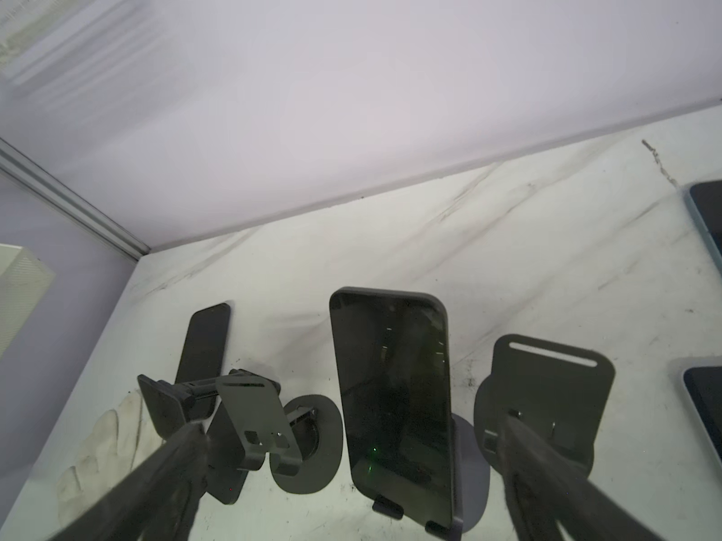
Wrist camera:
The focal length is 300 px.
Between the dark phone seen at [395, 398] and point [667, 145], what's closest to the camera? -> The dark phone seen at [395, 398] is nearer the lens.
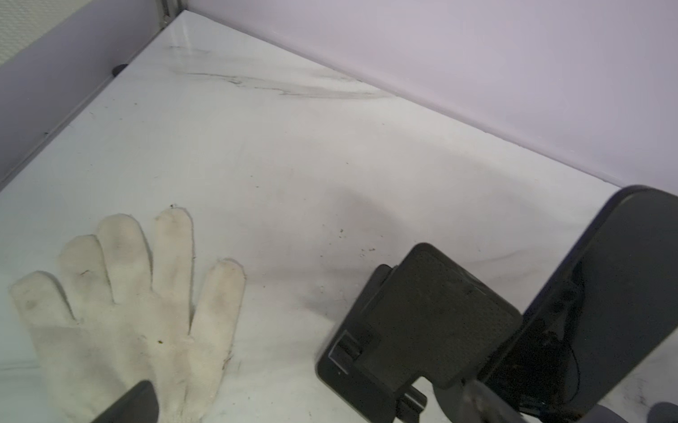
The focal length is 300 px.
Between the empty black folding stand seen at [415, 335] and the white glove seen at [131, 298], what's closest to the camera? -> The empty black folding stand is nearer the lens.
